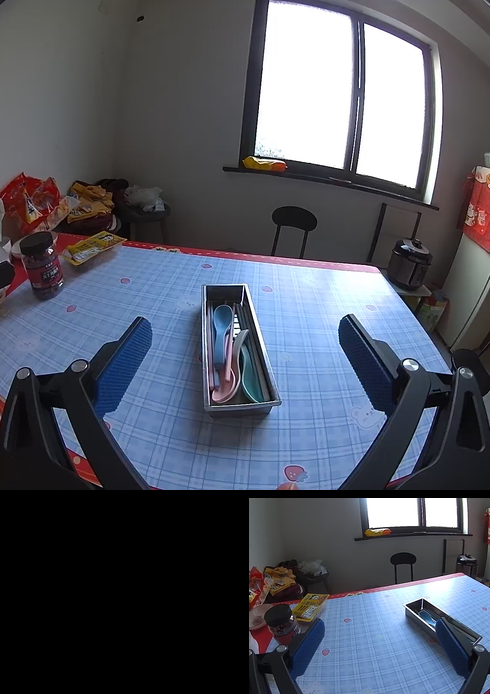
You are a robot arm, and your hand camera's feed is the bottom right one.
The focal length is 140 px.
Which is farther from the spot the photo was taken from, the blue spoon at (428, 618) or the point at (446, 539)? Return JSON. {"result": "point at (446, 539)"}
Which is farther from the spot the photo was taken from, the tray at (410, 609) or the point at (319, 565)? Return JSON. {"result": "point at (319, 565)"}
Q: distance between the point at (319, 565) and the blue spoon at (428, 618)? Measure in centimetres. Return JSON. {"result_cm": 98.0}
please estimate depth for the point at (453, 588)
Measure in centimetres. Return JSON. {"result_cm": 62.1}
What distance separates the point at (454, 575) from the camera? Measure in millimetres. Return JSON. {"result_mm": 740}
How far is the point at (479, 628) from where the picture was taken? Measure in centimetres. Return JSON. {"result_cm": 35.2}
